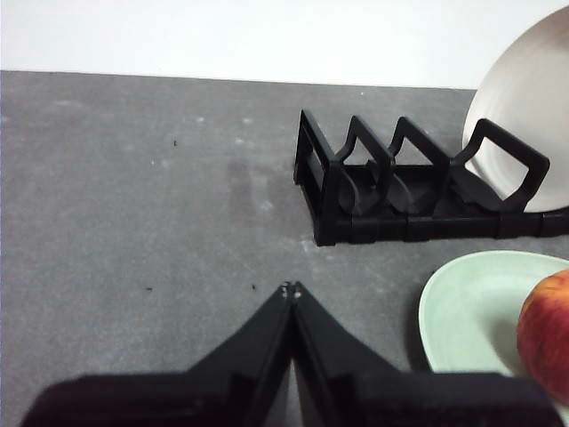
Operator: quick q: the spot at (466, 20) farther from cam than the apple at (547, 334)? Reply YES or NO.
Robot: YES
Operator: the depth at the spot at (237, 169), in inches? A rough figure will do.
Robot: 17 in from the camera.
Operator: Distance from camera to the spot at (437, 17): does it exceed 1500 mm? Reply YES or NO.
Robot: NO
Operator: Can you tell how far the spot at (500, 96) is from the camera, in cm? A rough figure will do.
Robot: Around 44 cm.
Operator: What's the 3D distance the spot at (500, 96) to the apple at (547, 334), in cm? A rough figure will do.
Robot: Estimated: 31 cm.
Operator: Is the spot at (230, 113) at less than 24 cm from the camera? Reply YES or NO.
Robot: NO
